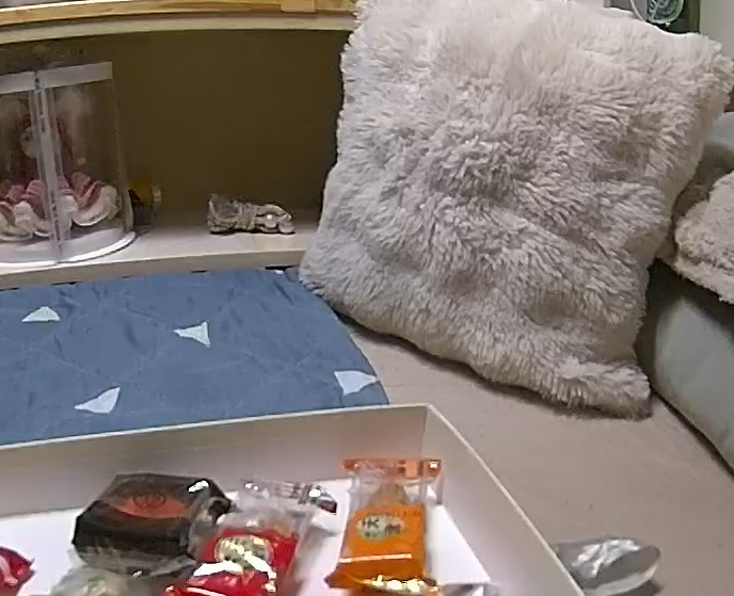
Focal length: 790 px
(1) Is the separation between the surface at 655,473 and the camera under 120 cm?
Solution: yes
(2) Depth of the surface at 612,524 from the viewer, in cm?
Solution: 53.5 cm
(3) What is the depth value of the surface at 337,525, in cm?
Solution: 47.8 cm
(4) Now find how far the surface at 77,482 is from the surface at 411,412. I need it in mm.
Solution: 226 mm
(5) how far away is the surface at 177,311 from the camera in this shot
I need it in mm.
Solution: 735 mm
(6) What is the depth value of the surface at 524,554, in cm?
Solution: 40.8 cm
